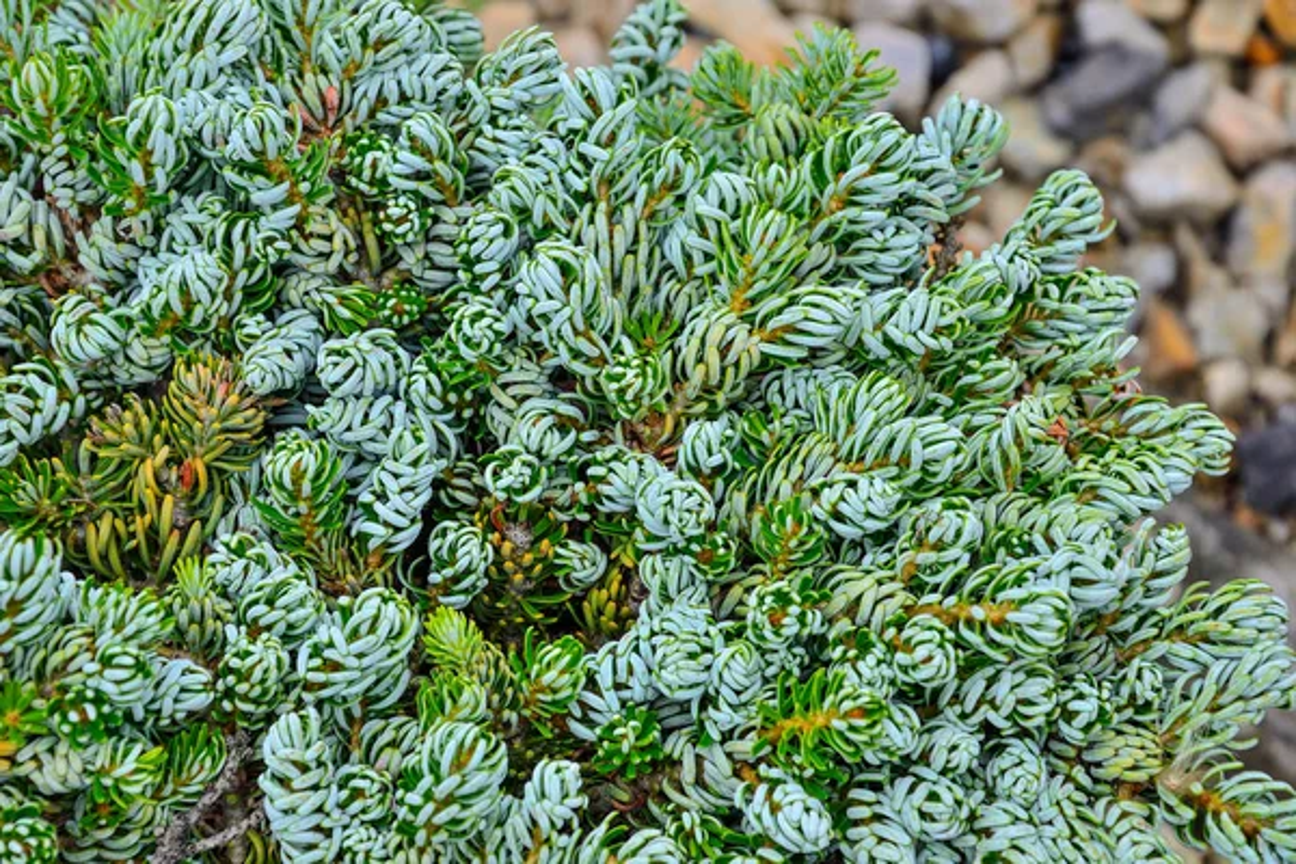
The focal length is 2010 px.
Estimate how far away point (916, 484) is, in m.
0.42
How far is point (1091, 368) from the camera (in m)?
0.44
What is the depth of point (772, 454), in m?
0.42
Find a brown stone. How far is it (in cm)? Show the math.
Location: (1180, 182)
Edges: (1124, 180), (1236, 184)
Span in the image = √((1236 - 1124)² + (184 - 180)²) = 112 px
Real span ≈ 4.2 cm
Distance from the camera = focal length × real span / span in the image = 2010 × 4.2 / 112 = 75.4 cm
